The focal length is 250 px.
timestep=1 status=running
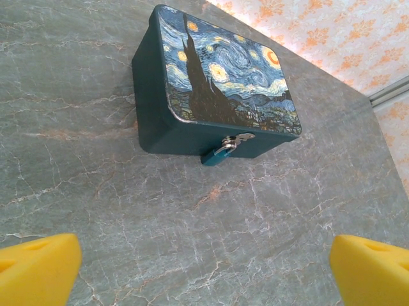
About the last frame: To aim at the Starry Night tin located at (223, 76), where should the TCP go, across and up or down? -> Approximately 1.8 centimeters to the right and 3.2 centimeters up.
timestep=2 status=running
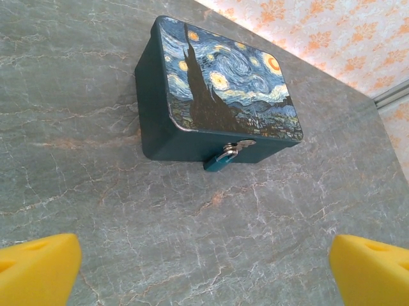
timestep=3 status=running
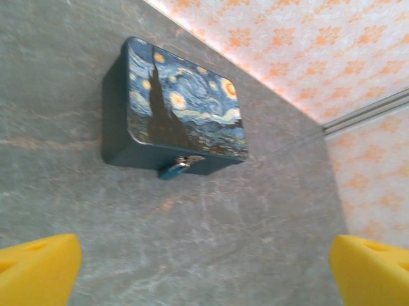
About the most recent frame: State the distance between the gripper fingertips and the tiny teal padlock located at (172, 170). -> The gap is 21.6 centimeters.
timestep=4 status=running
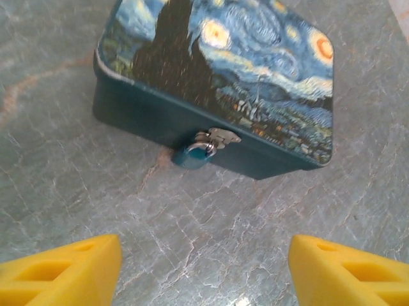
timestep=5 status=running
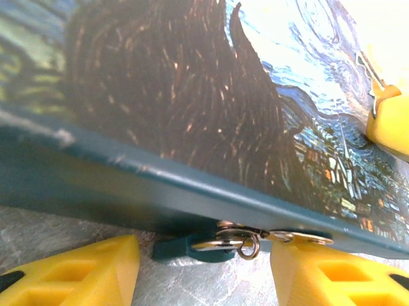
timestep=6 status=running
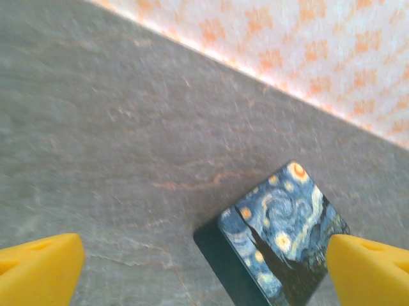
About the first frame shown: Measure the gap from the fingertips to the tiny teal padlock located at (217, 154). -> About 18.2 centimeters from the tiny teal padlock located at (217, 154).
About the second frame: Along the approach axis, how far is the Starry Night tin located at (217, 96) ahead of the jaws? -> I'd say 17.3 centimeters.
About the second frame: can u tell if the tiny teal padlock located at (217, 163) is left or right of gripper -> Should be right.
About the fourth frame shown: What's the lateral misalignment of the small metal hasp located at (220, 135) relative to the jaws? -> Maybe 1.0 centimeters to the right.
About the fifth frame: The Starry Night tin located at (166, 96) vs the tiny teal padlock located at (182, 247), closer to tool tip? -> Looks like the tiny teal padlock.
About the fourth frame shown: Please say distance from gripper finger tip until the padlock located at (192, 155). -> It measures 10.4 centimeters.
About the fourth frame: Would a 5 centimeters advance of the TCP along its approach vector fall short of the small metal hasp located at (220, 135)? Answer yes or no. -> Yes
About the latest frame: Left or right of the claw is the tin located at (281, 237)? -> Right, as far as I can tell.
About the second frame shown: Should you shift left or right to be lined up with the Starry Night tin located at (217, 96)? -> Right, no doubt.
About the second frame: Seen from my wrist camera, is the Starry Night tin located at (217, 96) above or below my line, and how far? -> Looks like 1.7 centimeters up.
